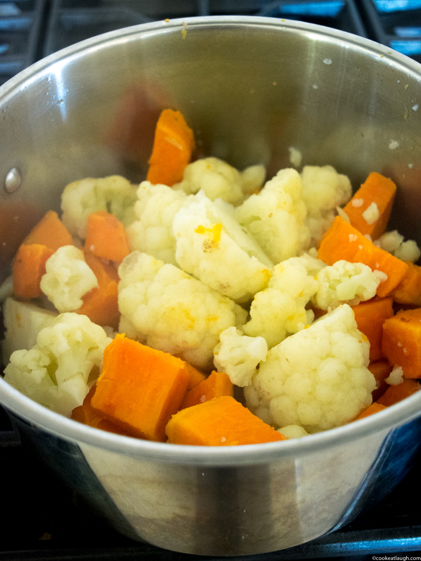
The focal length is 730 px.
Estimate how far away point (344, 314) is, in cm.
33.3
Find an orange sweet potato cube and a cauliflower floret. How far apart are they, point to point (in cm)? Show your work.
Orange sweet potato cube: at (219, 424), depth ≈ 29.8 cm
Cauliflower floret: at (174, 308), depth ≈ 34.5 cm
Offset across the image ≈ 5.0 cm
Depth offset = 34.5 - 29.8 = 4.7 cm
Total distance = √(offset across the image² + depth offset²) = √(5.0² + 4.7²) = 6.9 cm
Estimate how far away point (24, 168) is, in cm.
38.1
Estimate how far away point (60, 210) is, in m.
0.411
